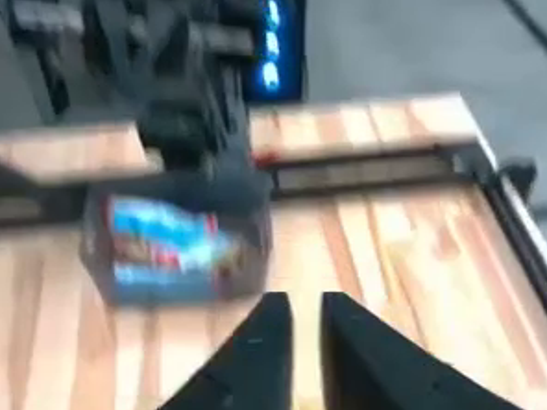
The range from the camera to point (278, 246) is 69.7 cm.
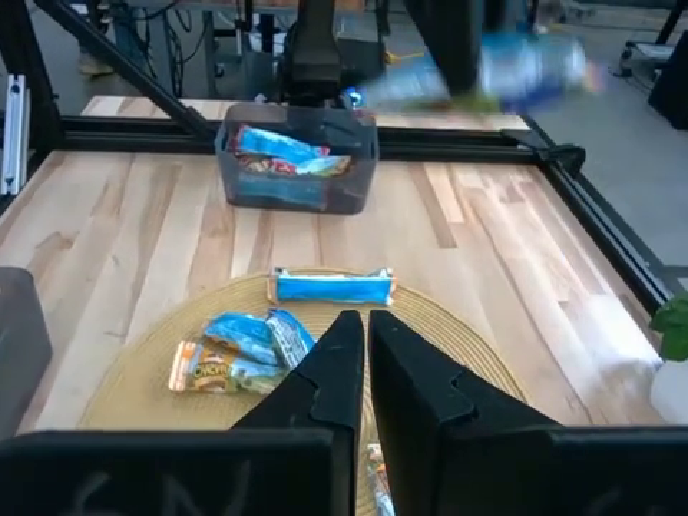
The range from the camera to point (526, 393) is 41.4 cm.
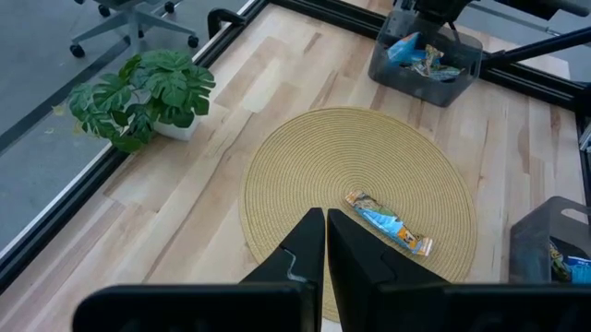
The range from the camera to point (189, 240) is 40.5 cm.
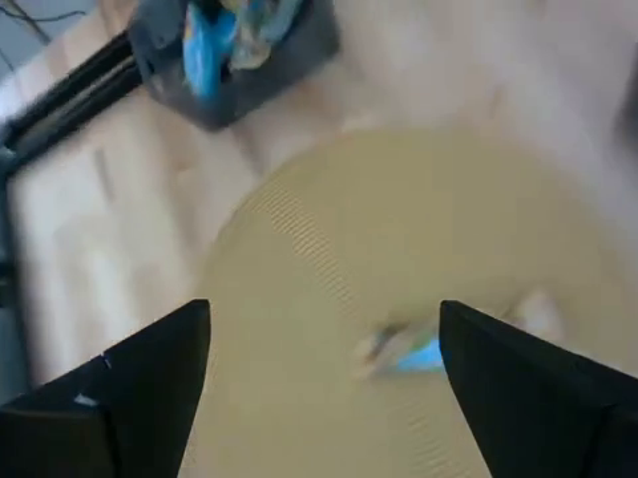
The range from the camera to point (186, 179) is 44.7 cm.
